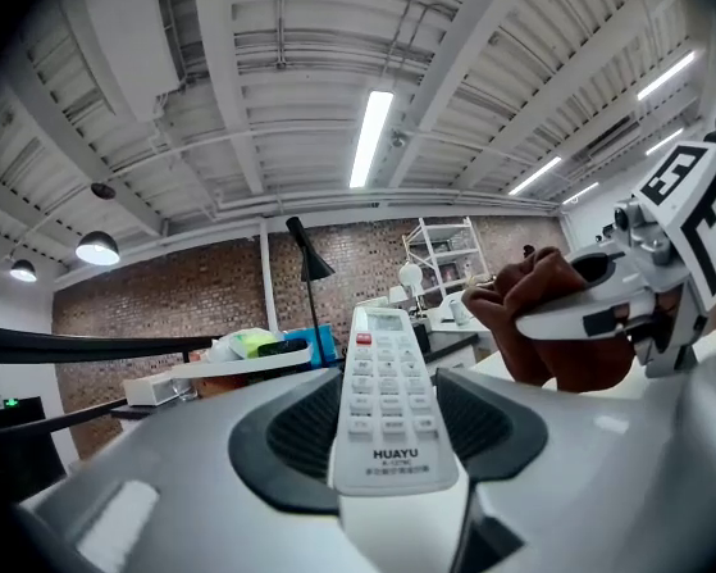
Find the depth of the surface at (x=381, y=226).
3.07 m

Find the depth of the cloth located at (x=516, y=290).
0.12 m

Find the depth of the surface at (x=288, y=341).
0.52 m

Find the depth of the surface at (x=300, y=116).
1.61 m

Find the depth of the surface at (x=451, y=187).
3.27 m

